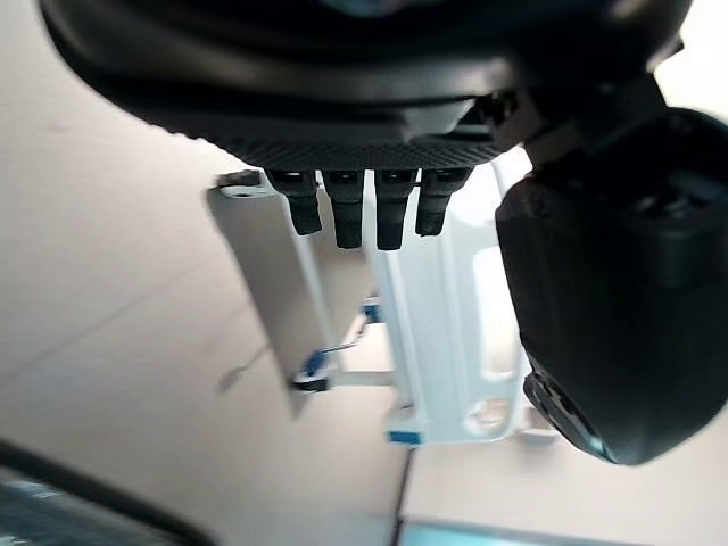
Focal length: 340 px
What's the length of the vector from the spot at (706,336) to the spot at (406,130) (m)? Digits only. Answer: 0.066
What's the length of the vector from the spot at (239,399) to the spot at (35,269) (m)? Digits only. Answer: 0.521
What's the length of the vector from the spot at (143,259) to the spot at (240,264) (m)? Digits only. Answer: 0.253
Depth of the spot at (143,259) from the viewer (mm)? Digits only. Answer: 658
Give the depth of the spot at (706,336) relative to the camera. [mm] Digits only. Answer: 61
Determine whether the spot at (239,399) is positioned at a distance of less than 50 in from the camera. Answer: yes
